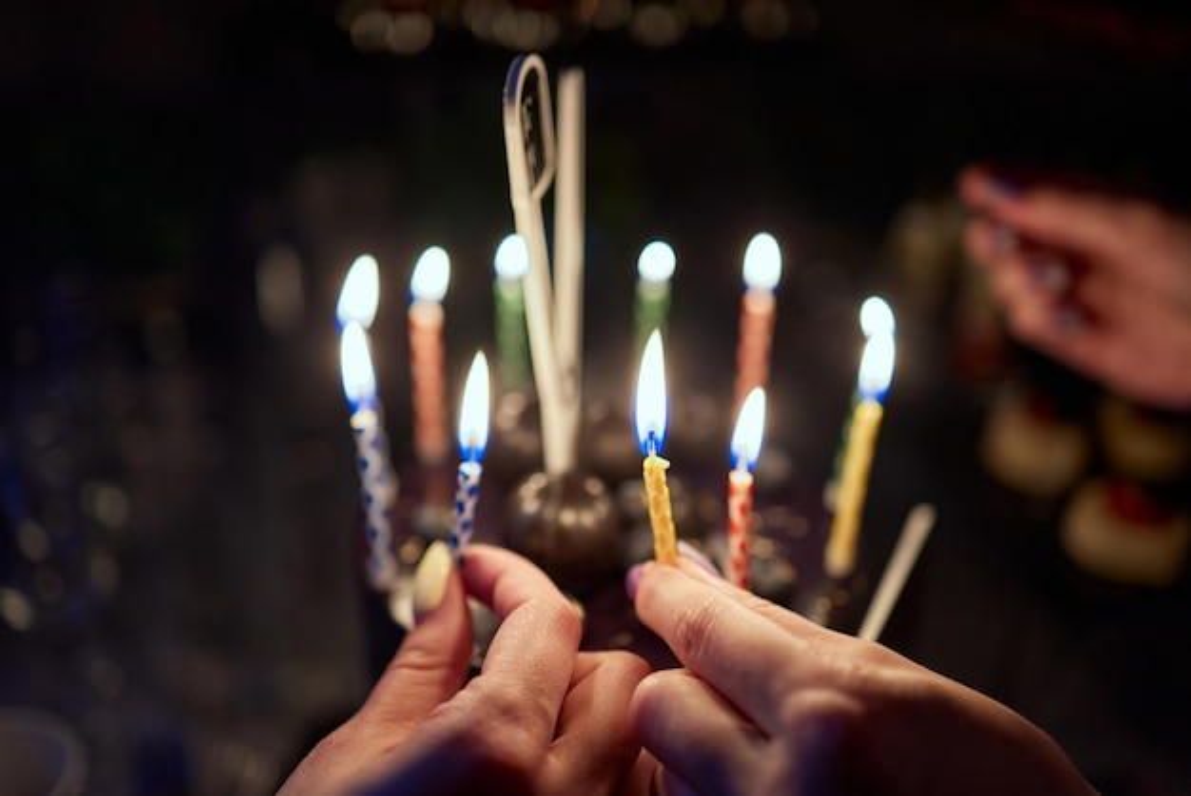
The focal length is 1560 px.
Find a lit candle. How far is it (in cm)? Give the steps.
Location: (370, 454)
Edges: (352, 320), (387, 589)
Apparent size = sqrt((387 - 352)**2 + (589 - 320)**2) = 271 px
Real size ~ 6.8 cm
Distance from the camera = focal length * real size / apparent size = 1560 * 6.8 / 271 = 39.1 cm
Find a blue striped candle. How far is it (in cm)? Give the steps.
Location: (470, 454)
Edges: (459, 557), (480, 353)
Apparent size = sqrt((480 - 459)**2 + (557 - 353)**2) = 205 px
Real size ~ 4.7 cm
Distance from the camera = focal length * real size / apparent size = 1560 * 4.7 / 205 = 35.8 cm
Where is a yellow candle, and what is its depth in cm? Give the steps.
Location: (859, 454)
Edges: (836, 576), (883, 332)
Apparent size = sqrt((883 - 836)**2 + (576 - 332)**2) = 248 px
Real size ~ 6.5 cm
Distance from the camera = focal length * real size / apparent size = 1560 * 6.5 / 248 = 40.9 cm
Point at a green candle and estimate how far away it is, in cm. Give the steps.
Location: (510, 313)
Edges: (508, 235), (514, 391)
Apparent size = sqrt((514 - 508)**2 + (391 - 235)**2) = 156 px
Real size ~ 4.9 cm
Distance from the camera = focal length * real size / apparent size = 1560 * 4.9 / 156 = 49.0 cm
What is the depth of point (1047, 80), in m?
0.65
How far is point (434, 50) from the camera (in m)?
0.60
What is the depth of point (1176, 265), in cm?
51.7
